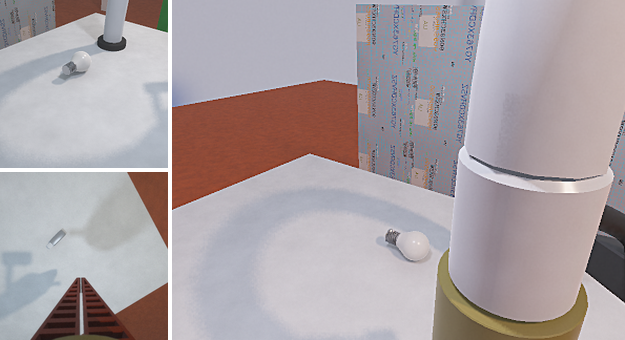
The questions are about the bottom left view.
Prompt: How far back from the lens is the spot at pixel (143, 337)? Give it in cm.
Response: 168.7 centimeters

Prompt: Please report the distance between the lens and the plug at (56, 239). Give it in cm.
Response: 22.7 centimeters

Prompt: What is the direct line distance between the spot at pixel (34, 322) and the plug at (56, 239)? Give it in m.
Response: 0.331 meters

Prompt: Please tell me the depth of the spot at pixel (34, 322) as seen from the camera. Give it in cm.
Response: 34.2 centimeters

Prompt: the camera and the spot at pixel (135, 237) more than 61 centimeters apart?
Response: no

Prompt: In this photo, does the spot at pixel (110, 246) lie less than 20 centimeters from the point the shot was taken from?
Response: no

